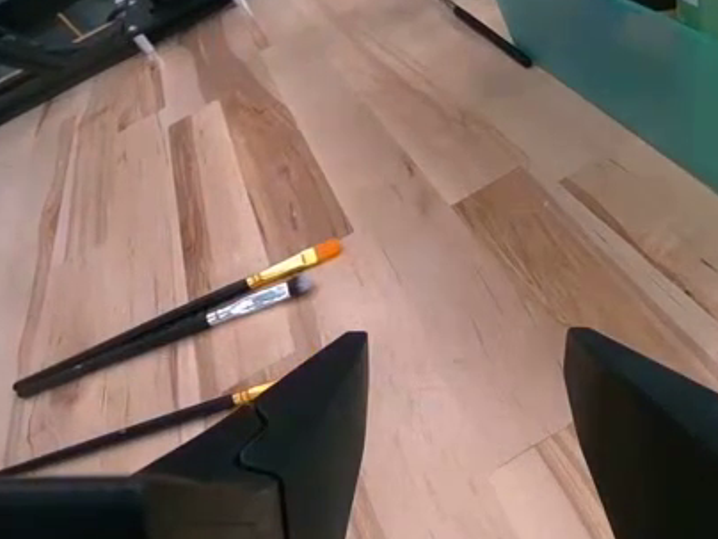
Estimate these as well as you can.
Operator: If I'm looking through this camera, how far away is the surface at (75,333)? A rough figure will do. Don't use digits.
Robot: three hundred fifteen millimetres
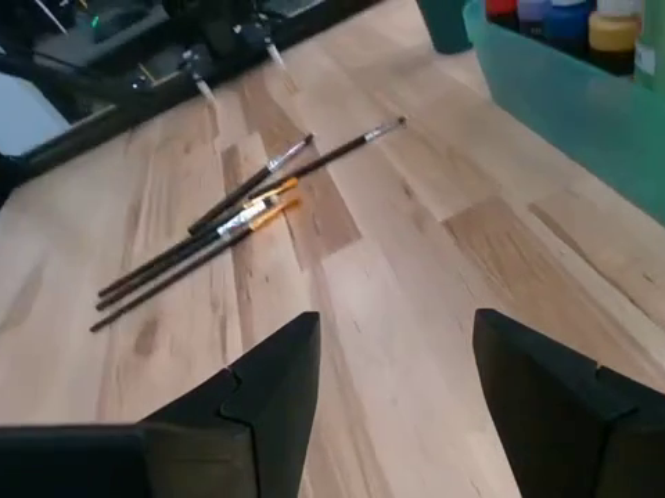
Operator: If I'm looking through this camera, how far away is the surface at (644,287)? A rough figure will do. Don't use digits.
Robot: one hundred eighty-two millimetres
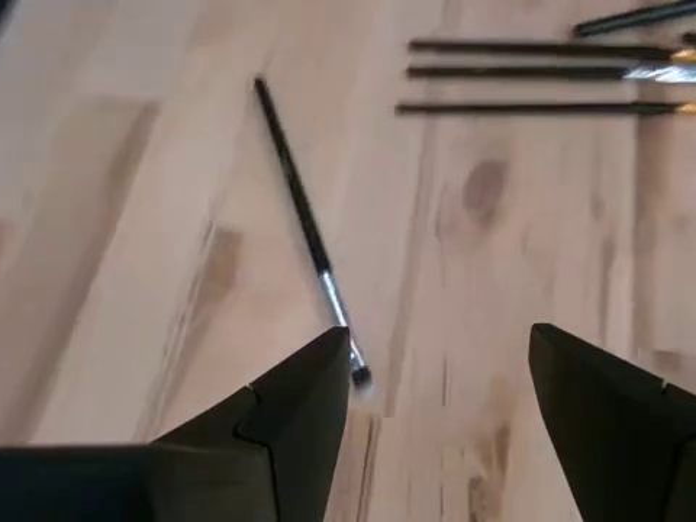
Operator: If I'm looking through this camera, how far away is the surface at (615,139)? A rough figure will do. Don't use digits.
Robot: two hundred three millimetres
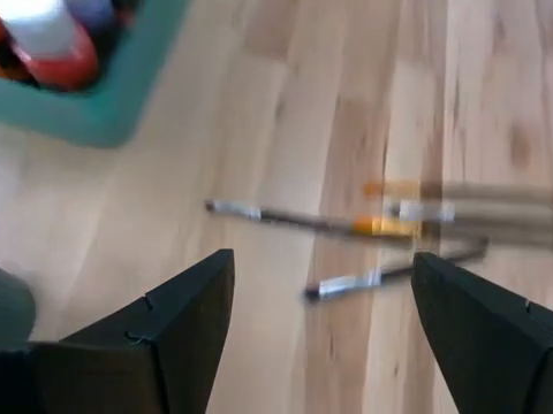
Operator: If I'm looking through this camera, how far away is the surface at (119,245)? A rough figure will do. Don't use digits.
Robot: two hundred thirty-two millimetres
